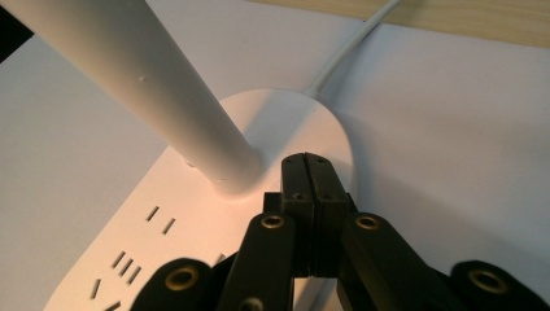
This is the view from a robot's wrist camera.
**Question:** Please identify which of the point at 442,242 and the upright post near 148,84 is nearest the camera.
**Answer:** the upright post near 148,84

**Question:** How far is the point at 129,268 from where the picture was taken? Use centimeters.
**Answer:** approx. 12.2 centimeters

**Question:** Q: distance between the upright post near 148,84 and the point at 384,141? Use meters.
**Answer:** approx. 0.118 meters

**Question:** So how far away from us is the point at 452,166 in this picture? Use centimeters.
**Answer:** approx. 13.0 centimeters

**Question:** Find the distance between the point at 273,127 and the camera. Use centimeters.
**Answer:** approx. 13.6 centimeters

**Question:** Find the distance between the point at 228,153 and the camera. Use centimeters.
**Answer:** approx. 10.2 centimeters

